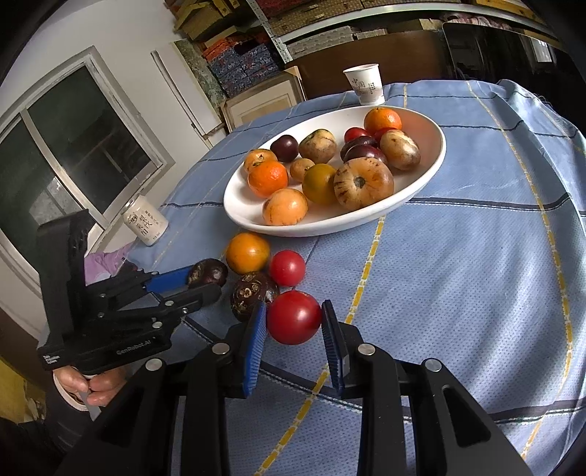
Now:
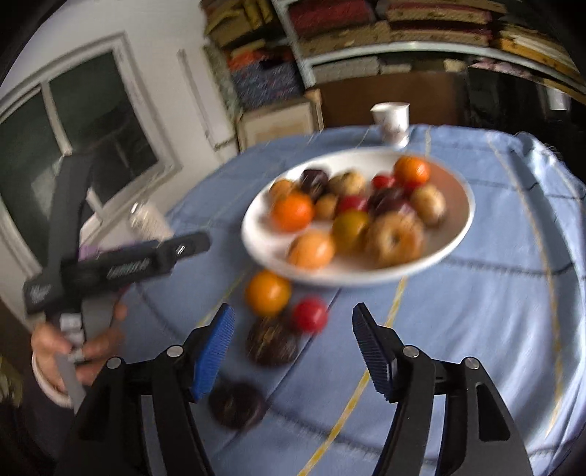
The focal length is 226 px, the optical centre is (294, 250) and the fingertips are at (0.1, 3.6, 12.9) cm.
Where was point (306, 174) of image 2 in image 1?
[279, 141]
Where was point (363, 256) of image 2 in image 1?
[338, 204]
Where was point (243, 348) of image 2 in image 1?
[231, 310]
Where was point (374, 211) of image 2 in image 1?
[342, 161]
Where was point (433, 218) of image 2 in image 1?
[405, 158]
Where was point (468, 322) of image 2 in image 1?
[455, 258]
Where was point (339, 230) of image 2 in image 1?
[308, 182]
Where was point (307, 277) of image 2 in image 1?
[281, 231]
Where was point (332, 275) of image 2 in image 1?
[305, 224]
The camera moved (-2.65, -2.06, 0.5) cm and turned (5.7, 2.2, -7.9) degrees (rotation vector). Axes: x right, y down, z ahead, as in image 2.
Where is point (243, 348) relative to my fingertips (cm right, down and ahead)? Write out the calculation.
Match in image 1: (231, 310)
Lens distortion: small
Without the rotation = (231, 310) rotated by (-5.7, -2.2, 7.9) degrees = (210, 325)
Shift in x = 210 - 243 = -33 px
Pixels from centre = 210 - 294 = -84 px
Depth = (focal length * move right - pixels from centre * move ahead) / shift = (226 * (-2.65) - (-84) * 0.5) / (-33) = (-598.9 - (-42)) / (-33) = -556.9 / (-33) = 16.9 cm
Right of the camera ~ -4.1 cm
Down from the camera ~ 8.1 cm
Offset = (right, down, depth) - fingertips = (-4.1, 8.1, 16.9) - (0.1, 3.6, 12.9) = (-4.2, 4.5, 4.0) cm
Between the fingers? no
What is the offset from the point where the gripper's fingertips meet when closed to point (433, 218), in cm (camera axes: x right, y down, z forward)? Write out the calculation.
Match in image 1: (405, 158)
Lens distortion: too large to triangulate
Estimated depth ~ 17.5 cm
Right of the camera ~ 12.5 cm
Down from the camera ~ -2.8 cm
Offset = (right, down, depth) - fingertips = (12.5, -2.8, 17.5) - (0.1, 3.6, 12.9) = (12.4, -6.4, 4.6) cm
Between the fingers? no
